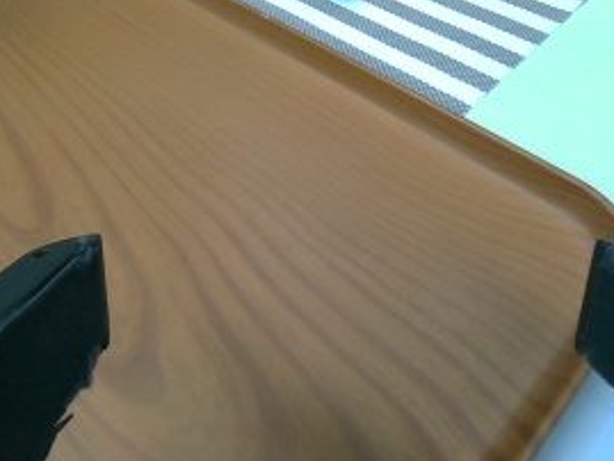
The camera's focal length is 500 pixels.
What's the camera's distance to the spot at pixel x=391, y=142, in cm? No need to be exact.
Close to 20 cm.
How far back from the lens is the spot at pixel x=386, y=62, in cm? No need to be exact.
Roughly 24 cm from the viewpoint.
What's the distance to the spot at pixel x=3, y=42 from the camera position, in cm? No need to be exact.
About 26 cm from the camera.
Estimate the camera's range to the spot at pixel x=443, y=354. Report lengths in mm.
I'd say 154 mm.
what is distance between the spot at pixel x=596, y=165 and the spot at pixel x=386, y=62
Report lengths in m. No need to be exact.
About 0.10 m.
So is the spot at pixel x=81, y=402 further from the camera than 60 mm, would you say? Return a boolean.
True
